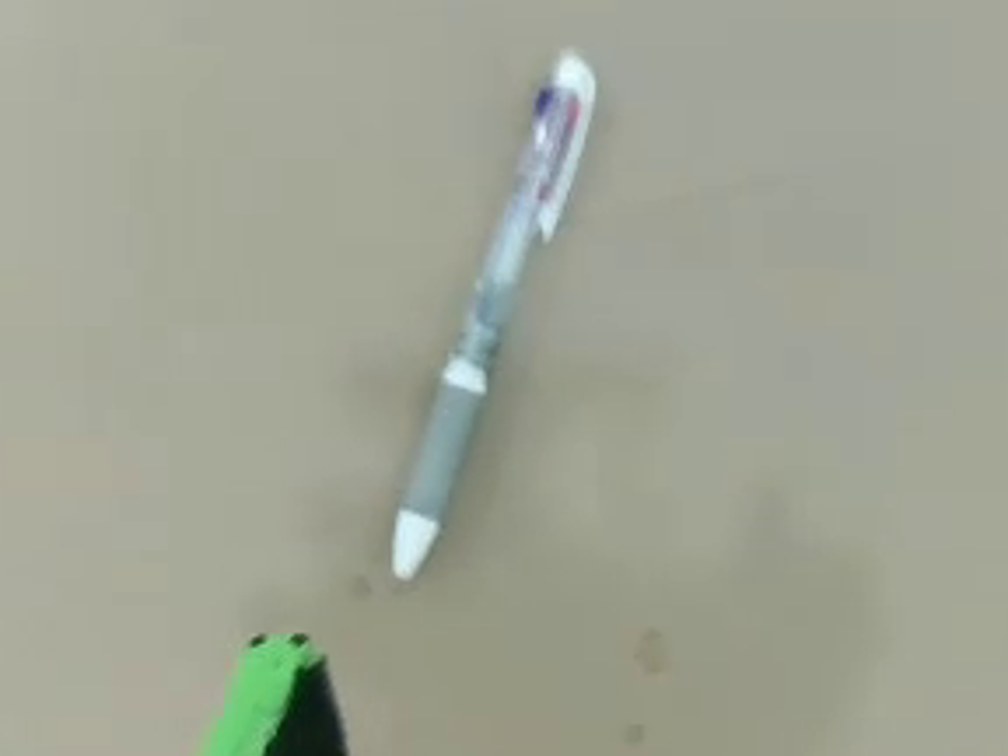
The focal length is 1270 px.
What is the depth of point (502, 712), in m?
0.315
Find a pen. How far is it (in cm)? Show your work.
Location: (568, 99)
Endpoints: (403, 580), (581, 60)
Span in the image = sqrt((581 - 403)^2 + (580 - 60)^2) = 550 px
Physical span ≈ 14.4 cm
Depth = focal length * physical span / span in the image = 1270 * 14.4 / 550 = 33.3 cm
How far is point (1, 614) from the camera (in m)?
0.290
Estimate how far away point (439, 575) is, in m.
0.315
